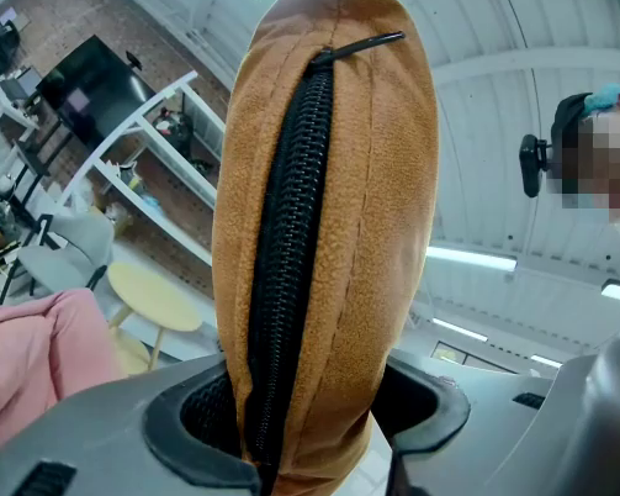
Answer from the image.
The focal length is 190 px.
Query: Which has the lower depth value, the spot at pixel [434, 239] or the spot at pixel [203, 109]?
Result: the spot at pixel [203, 109]
Query: What's the depth of the spot at pixel [450, 260] in this frame?
Result: 2.45m
Query: Please identify which of the spot at pixel [444, 228] and the spot at pixel [435, 258] is nearest the camera.
Result: the spot at pixel [444, 228]
Query: Looking at this photo, what's the depth of the spot at pixel [467, 231]?
Result: 1.87m
Query: What depth would a depth sensor at the camera report for the spot at pixel [470, 283]?
Result: 2.47m
Query: I need the actual distance from the spot at pixel [434, 239] to the spot at pixel [467, 231], not the on-screen one.
Result: 0.52m
